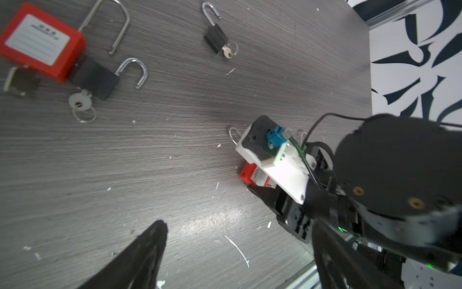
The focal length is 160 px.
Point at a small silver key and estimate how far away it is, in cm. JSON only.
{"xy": [80, 101], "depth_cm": 16.1}
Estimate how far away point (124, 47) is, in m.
0.188
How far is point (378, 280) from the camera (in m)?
0.057
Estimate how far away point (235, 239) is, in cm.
26.5
